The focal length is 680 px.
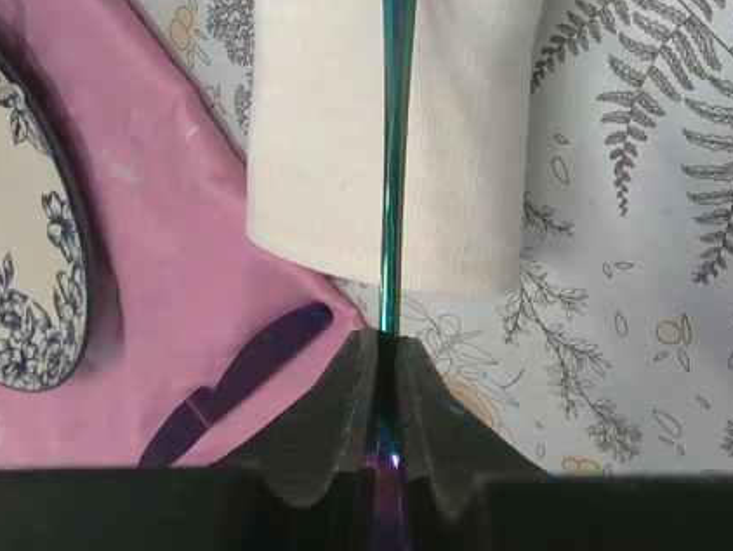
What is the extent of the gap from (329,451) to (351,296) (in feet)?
0.592

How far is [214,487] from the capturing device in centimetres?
3.4

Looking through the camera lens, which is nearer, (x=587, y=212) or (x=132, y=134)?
(x=587, y=212)

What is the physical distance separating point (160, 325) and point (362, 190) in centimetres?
16.9

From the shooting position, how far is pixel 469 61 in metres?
0.165

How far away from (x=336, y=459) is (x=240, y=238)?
0.200 m

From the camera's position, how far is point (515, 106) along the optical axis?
17.3cm

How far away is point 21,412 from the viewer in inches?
16.74

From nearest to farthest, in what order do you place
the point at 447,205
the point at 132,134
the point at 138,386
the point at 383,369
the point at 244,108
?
the point at 383,369, the point at 447,205, the point at 244,108, the point at 132,134, the point at 138,386

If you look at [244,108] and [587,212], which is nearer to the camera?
[587,212]

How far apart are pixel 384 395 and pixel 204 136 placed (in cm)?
17.7

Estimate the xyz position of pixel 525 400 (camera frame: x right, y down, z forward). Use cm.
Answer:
(5.6, 4.4, 23.8)

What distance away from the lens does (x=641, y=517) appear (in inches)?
1.27

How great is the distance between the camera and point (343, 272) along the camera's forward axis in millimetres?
203

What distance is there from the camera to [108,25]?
26.3 cm

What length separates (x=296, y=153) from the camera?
204 millimetres

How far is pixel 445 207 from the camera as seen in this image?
18.2 cm

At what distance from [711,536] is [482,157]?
151mm

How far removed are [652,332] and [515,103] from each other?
84 millimetres

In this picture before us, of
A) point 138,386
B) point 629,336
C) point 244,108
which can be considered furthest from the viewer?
point 138,386

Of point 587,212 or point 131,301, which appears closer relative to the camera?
point 587,212

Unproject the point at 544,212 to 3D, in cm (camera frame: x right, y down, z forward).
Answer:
(5.5, -1.9, 20.7)

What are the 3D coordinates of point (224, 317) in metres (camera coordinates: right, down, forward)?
(-0.061, 0.018, 0.299)
